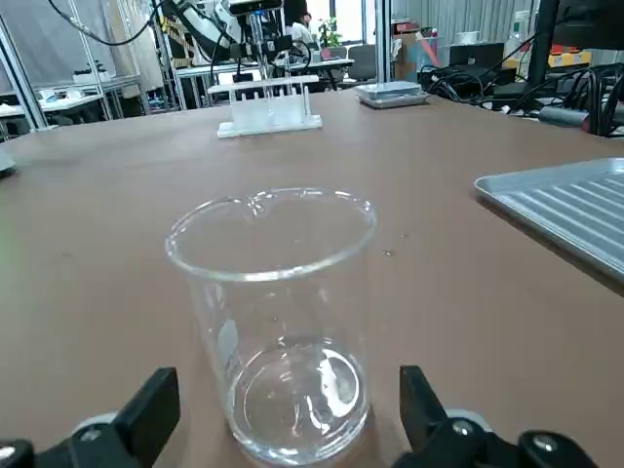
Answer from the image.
Prompt: What's the left-right and up-down distance between where the gripper is pointing and the ribbed metal tray at (x=572, y=202)?
Response: 24.9 cm to the right; 6.3 cm up

Prompt: In gripper-forward terms, how far away is the ribbed metal tray at (x=572, y=202) from the tips?
Response: about 20.1 cm

